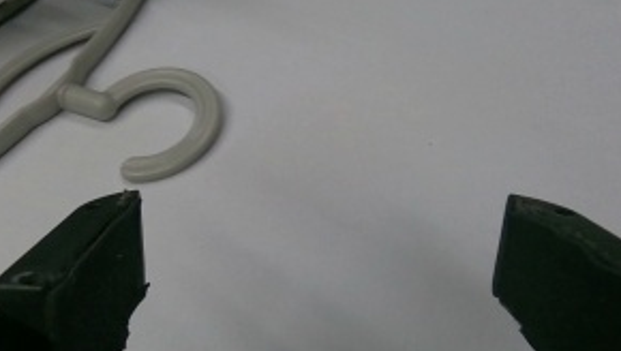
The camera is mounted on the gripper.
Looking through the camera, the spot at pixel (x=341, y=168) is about 0.191 meters away.
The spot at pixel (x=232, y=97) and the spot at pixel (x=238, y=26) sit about 0.058 meters from each other.
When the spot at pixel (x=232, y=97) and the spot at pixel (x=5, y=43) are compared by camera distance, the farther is the spot at pixel (x=5, y=43).
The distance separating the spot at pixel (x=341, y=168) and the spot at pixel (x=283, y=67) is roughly 0.071 meters.
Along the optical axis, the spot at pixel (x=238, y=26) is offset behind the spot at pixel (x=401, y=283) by 0.099 meters.
